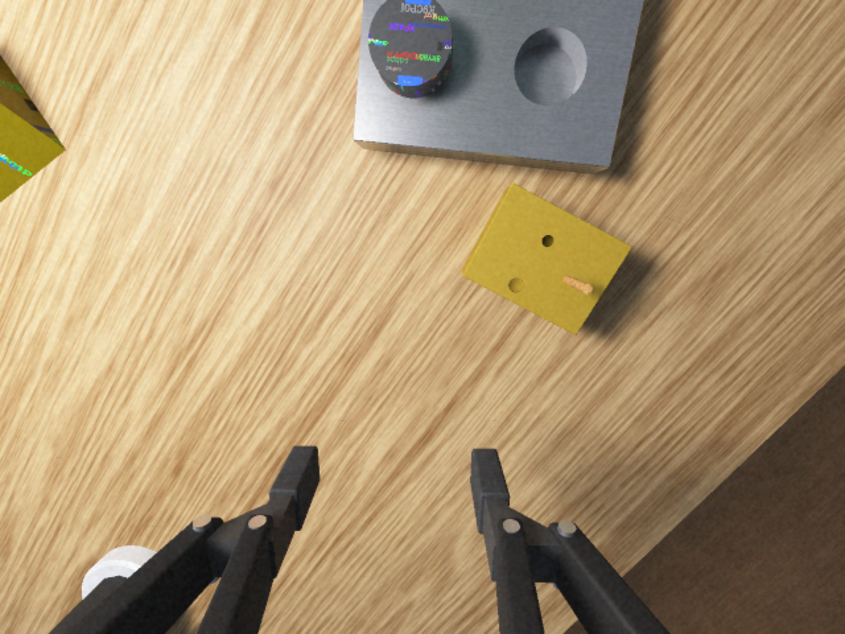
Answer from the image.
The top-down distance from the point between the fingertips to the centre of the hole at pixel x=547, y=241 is 108 millimeters.
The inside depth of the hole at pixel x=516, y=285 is 4 millimeters.
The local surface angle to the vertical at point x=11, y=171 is 46 deg.
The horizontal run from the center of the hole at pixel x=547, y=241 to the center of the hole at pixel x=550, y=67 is 100 millimeters.
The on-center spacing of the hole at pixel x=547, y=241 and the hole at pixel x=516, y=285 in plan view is 32 millimeters.
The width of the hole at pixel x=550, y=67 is 42 millimeters.
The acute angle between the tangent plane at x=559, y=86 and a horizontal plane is 0 deg.
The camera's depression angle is 77 deg.
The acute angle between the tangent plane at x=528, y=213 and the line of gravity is 90 deg.
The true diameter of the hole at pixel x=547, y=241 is 7 millimeters.
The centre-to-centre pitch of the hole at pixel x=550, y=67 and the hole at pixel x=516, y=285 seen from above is 128 millimeters.
